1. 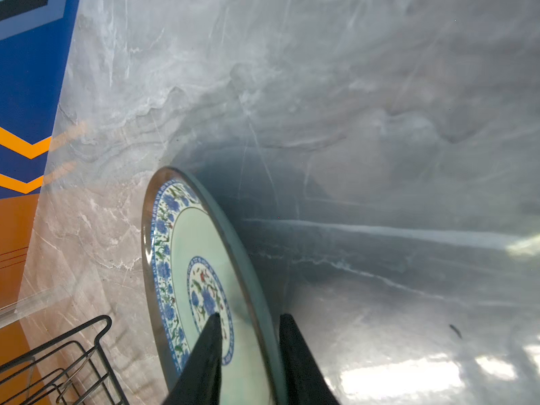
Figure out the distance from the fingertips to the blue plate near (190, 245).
I estimate 2.2 inches.

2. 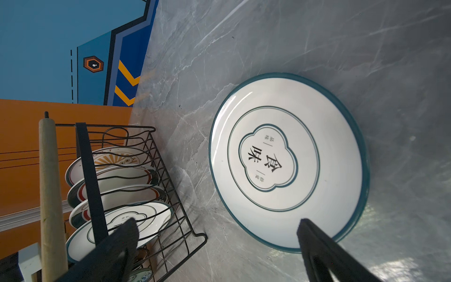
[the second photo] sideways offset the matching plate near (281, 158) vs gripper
Probably 2.8 inches right.

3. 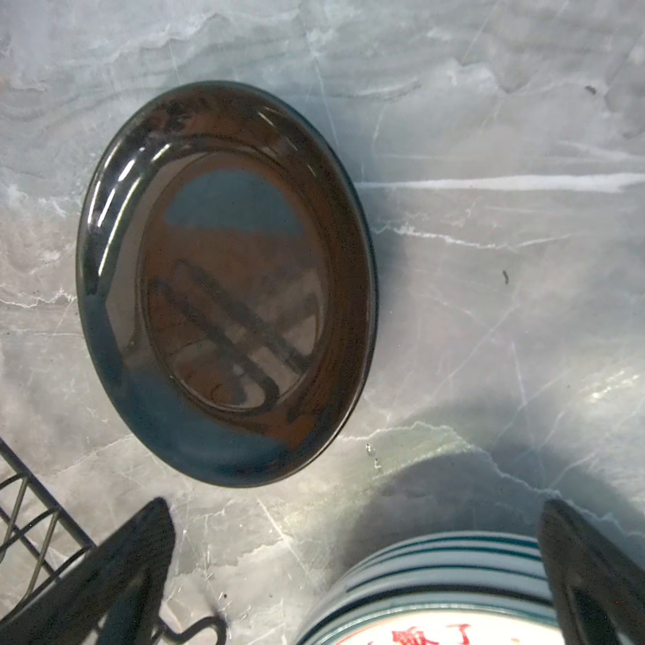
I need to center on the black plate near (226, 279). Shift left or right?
Left, that's it.

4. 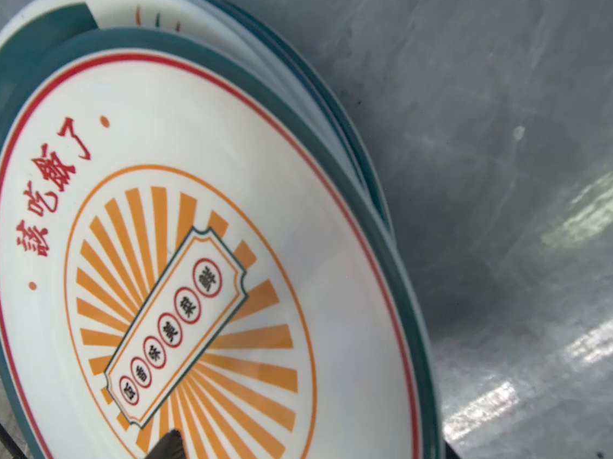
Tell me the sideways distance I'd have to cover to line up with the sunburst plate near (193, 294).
Close to 1.4 inches left.

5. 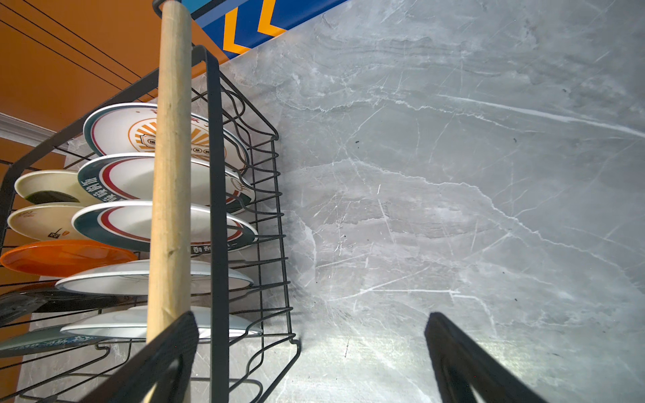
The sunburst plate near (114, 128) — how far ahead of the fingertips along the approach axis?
Something like 7.6 inches.

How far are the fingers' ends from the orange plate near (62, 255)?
Close to 16.9 inches.

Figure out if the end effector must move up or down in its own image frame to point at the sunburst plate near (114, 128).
Needs to go up.

